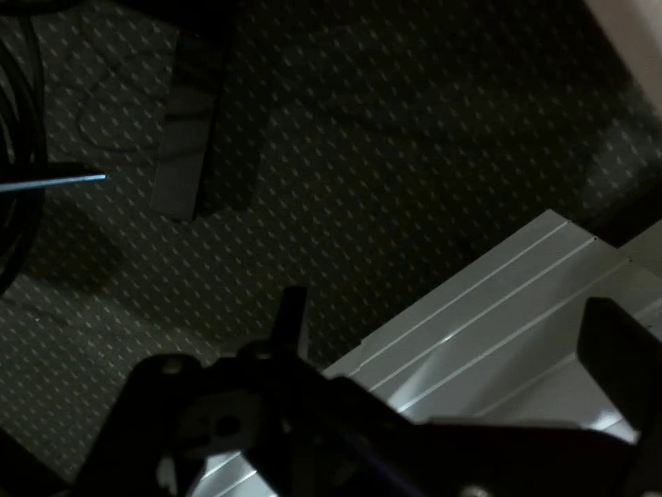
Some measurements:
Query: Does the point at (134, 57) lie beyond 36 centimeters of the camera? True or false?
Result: true
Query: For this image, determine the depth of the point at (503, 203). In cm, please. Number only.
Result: 83.4
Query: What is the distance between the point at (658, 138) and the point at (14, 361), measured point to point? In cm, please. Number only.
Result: 121.1
